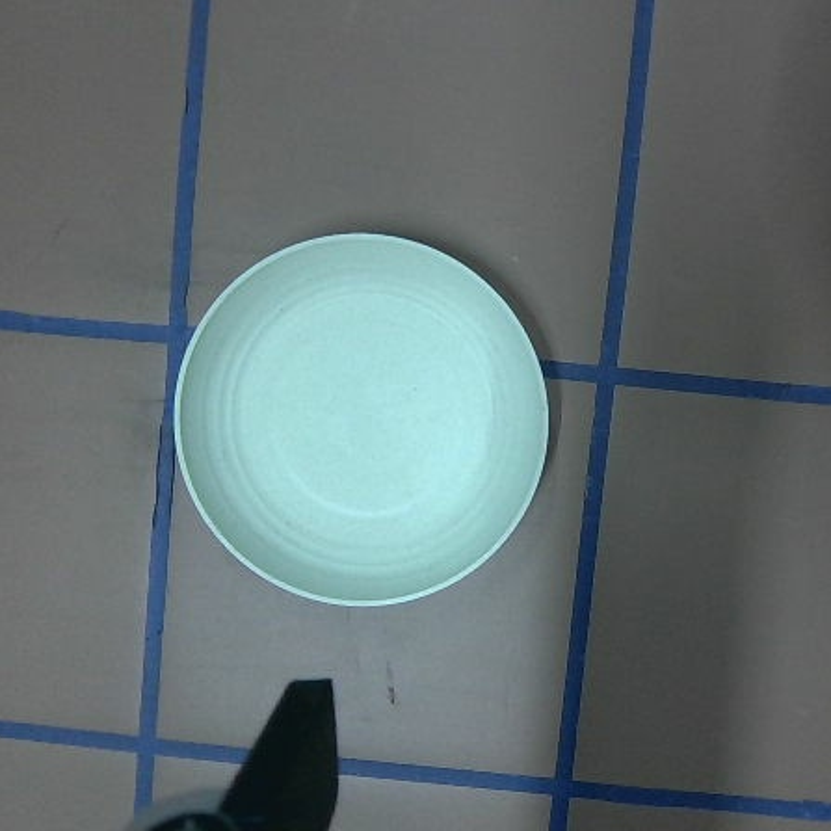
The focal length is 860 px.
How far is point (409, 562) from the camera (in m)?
0.48
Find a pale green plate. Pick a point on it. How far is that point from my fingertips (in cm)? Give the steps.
Where the fingertips would meet: at (592, 696), depth ≈ 16.0 cm
Pale green plate: at (363, 421), depth ≈ 48.5 cm
Ahead = object depth − fingertip depth = 48.5 − 16.0 = 32.5 cm
Right of the fingertips ≈ -10.5 cm
Down from the fingertips ≈ -3.7 cm
Total distance = √(ahead² + right² + down²) = √(32.5² + (-10.5)² + (-3.7)²) = 34.4 cm
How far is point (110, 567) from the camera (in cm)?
49.5
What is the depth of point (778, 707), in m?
0.50
